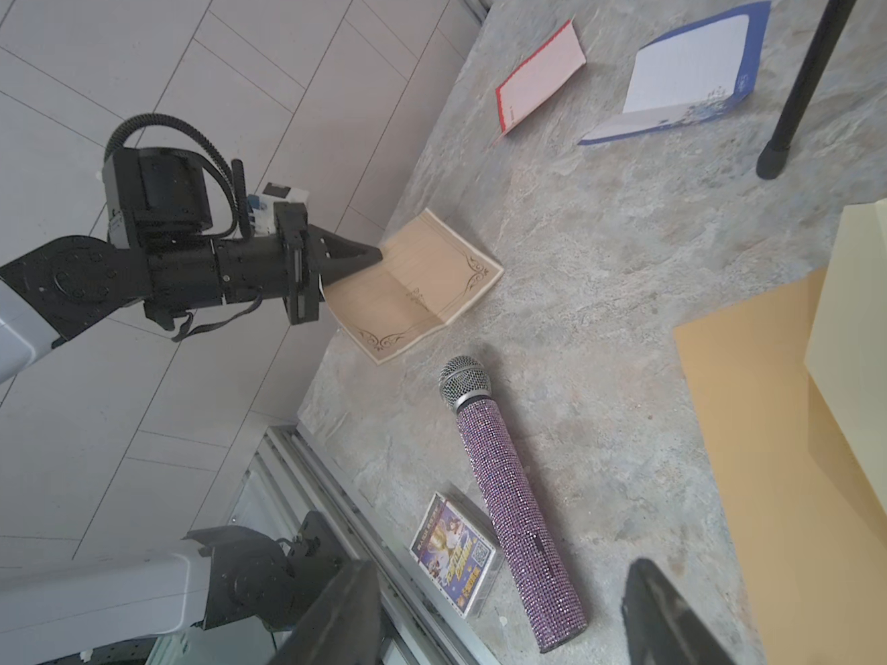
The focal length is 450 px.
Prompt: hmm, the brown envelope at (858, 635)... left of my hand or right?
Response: Hmm, right.

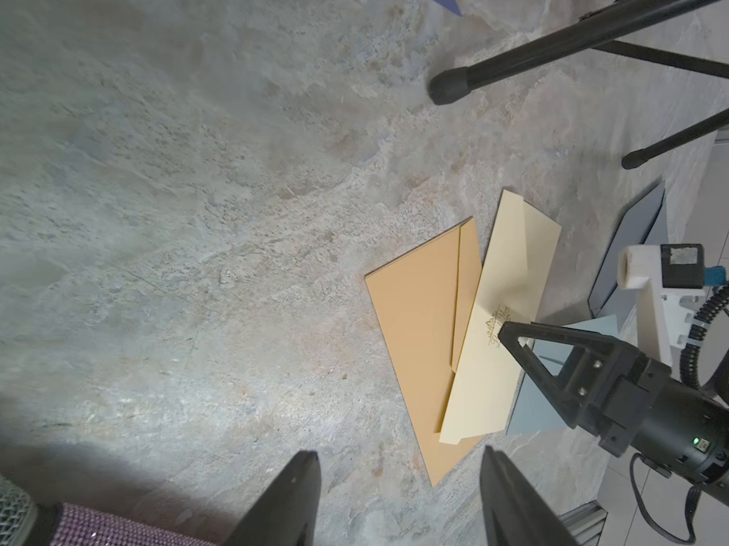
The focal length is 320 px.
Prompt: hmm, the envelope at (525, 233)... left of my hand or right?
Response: Hmm, right.

